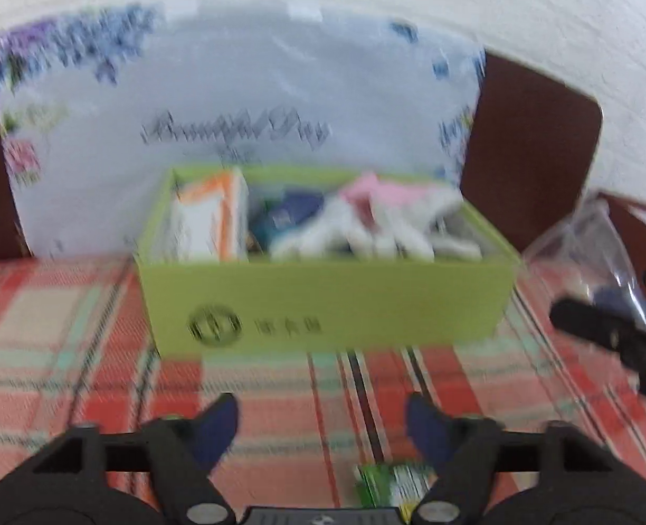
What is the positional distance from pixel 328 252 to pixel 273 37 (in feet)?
0.68

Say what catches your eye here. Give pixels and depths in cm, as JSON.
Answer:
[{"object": "green box", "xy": [328, 306], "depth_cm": 26.4}, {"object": "plaid cloth", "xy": [37, 369], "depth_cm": 23.4}, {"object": "green packet", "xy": [393, 483], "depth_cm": 19.0}]

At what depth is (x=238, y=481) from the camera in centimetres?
19.9

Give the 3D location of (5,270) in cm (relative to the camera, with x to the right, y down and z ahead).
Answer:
(-34.8, -0.2, 32.8)

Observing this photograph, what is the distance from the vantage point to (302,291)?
0.826 ft

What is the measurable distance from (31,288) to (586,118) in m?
0.66

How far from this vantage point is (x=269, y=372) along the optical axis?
10.72 inches

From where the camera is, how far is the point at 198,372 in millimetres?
261

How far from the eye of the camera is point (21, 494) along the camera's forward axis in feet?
0.16

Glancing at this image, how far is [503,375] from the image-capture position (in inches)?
11.70

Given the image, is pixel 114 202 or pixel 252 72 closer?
pixel 252 72

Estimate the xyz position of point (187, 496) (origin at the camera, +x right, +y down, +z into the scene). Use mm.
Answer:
(-25, 43, 60)

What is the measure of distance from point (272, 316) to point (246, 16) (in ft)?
0.84

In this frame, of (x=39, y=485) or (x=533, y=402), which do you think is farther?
(x=533, y=402)

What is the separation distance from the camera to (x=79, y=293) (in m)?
0.31

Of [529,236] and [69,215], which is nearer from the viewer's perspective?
[69,215]

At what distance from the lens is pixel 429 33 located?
326 mm

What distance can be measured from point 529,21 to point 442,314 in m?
0.35
